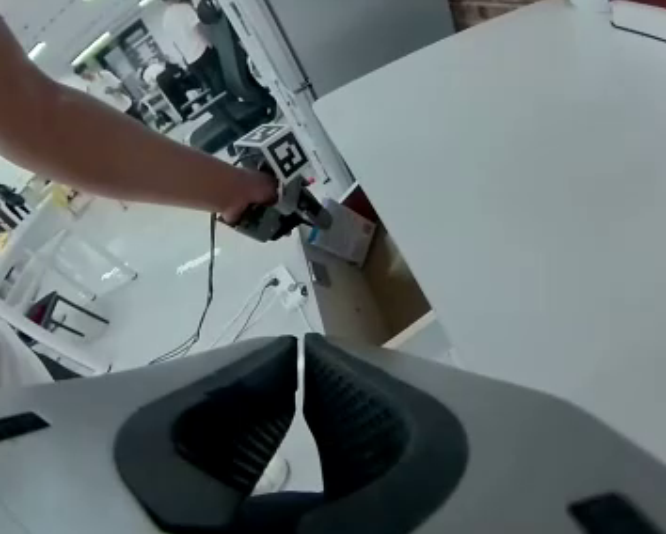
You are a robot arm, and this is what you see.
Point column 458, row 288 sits 0.182 m from the camera.
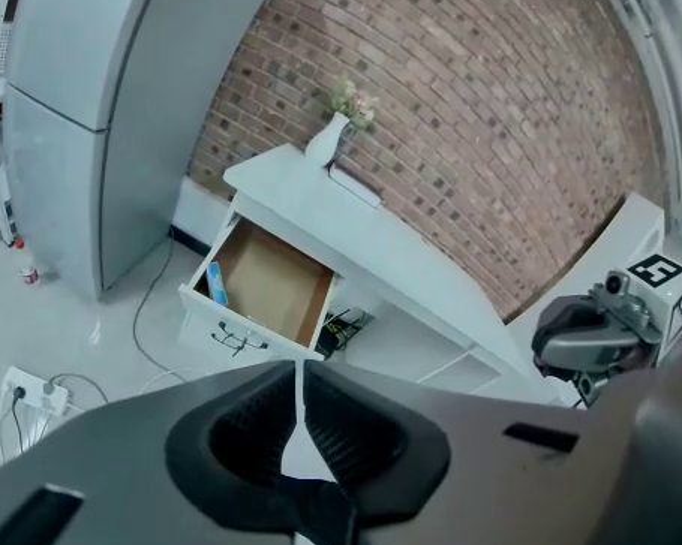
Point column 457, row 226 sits 1.165 m from the camera.
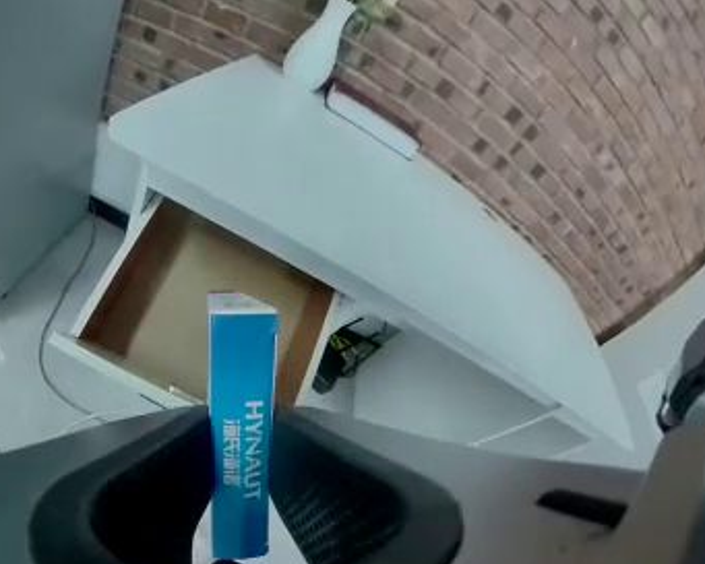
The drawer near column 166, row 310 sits 0.425 m from the camera.
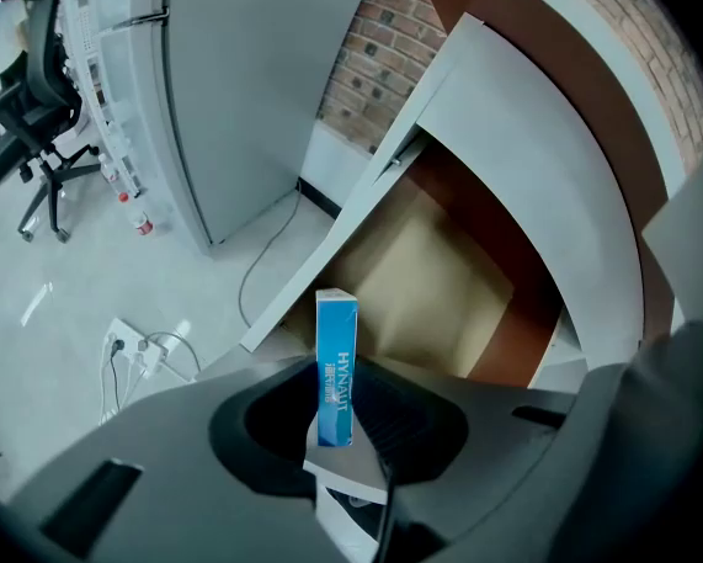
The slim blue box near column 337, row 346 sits 0.098 m from the camera.
